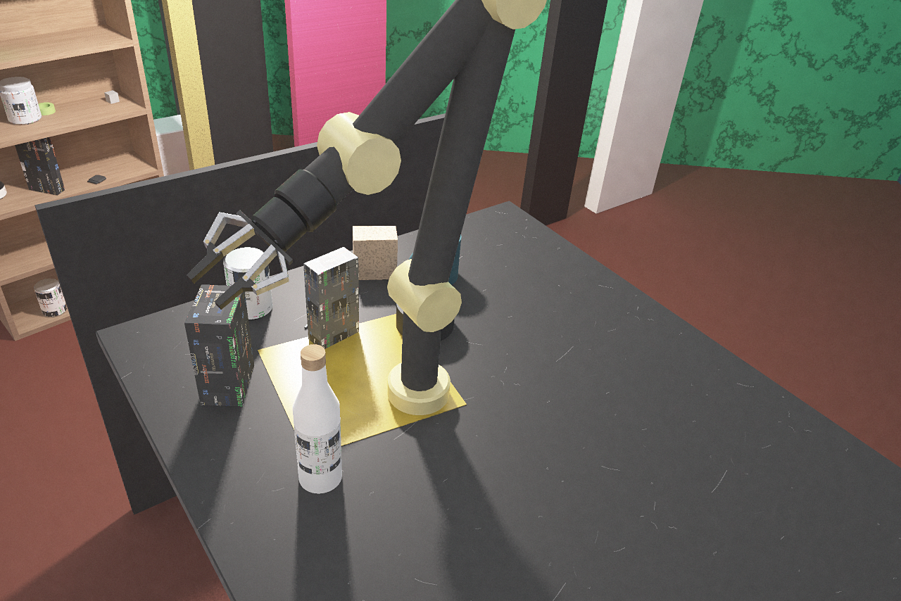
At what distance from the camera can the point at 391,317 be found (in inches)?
51.39

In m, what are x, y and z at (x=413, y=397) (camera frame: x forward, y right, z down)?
(1.097, -0.056, 0.148)

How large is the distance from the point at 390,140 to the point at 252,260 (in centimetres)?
46.5

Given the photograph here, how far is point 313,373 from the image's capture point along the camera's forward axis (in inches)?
34.45

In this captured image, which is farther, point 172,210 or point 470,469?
point 172,210

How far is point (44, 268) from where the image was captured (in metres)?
2.259

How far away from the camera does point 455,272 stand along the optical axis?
138.9 centimetres

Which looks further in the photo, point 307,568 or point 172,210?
point 172,210

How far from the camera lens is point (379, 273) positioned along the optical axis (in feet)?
4.548

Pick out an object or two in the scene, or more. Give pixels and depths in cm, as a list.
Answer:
- box (375, 251): 135.5 cm

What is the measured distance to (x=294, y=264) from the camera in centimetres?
170.9

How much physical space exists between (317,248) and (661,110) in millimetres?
1960

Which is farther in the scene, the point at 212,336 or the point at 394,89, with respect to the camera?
the point at 212,336

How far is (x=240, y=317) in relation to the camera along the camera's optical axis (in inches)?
42.06

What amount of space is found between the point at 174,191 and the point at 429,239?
28.05 inches

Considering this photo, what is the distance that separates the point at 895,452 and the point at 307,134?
206.6cm

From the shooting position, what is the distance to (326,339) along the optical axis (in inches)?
47.81

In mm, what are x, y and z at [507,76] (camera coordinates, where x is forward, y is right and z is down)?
(3432, 273, -1066)
